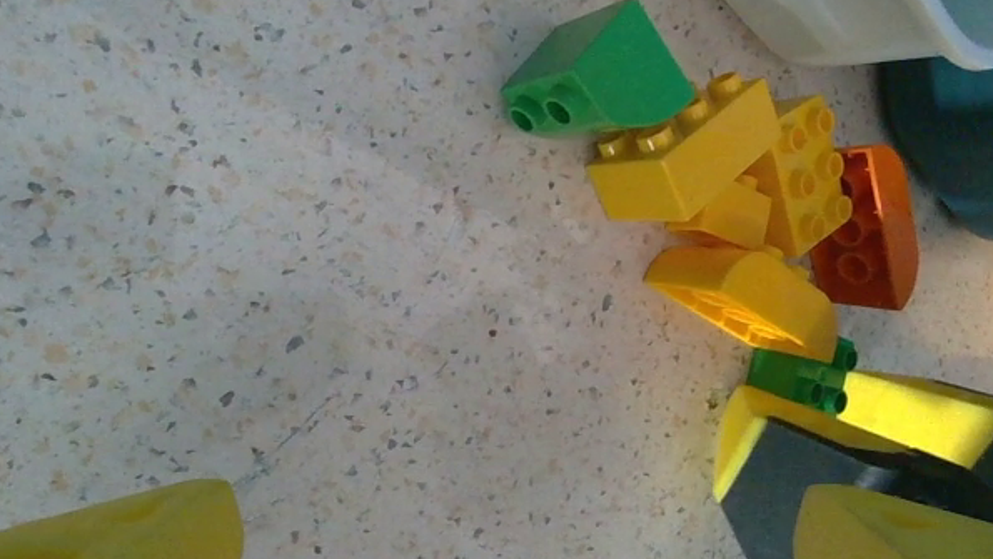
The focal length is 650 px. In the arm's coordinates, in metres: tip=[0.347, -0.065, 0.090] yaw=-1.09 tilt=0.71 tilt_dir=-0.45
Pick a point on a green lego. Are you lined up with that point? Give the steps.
Green lego: at (601, 74)
Where the gripper would land if it went straight down: (336, 398)
Error right in the picture ~ 0.054 m
Error up in the picture ~ 0.078 m
Picture right, in the arm's axes = (cos(yaw), sin(yaw)) = (cos(-1.09), sin(-1.09)) = (0.462, -0.887)
Picture up, in the arm's axes = (-sin(yaw), cos(yaw)) = (0.887, 0.462)
Move = error right * picture right + error up * picture up = 0.054 * (0.462, -0.887) + 0.078 * (0.887, 0.462) = (0.094, -0.012) m
Goal = tip + move = (0.347, -0.065) + (0.094, -0.012) = (0.441, -0.077) m
Distance to move = sqrt(0.094**2 + (-0.012)**2) = 0.095 m
Lined up (within 0.02 m)? 0.095 >= 0.02, so no
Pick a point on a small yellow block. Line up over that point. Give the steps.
Small yellow block: at (665, 171)
Where the gripper would land if it went straight down: (336, 398)
Error right in the picture ~ 0.077 m
Error up in the picture ~ 0.056 m
Picture right, in the arm's axes = (cos(yaw), sin(yaw)) = (cos(-1.09), sin(-1.09)) = (0.462, -0.887)
Picture up, in the arm's axes = (-sin(yaw), cos(yaw)) = (0.887, 0.462)
Move = error right * picture right + error up * picture up = 0.077 * (0.462, -0.887) + 0.056 * (0.887, 0.462) = (0.085, -0.042) m
Goal = tip + move = (0.347, -0.065) + (0.085, -0.042) = (0.432, -0.107) m
Distance to move = sqrt(0.085**2 + (-0.042)**2) = 0.095 m
Lined up before the move (within 0.02 m)? 0.095 >= 0.02, so no
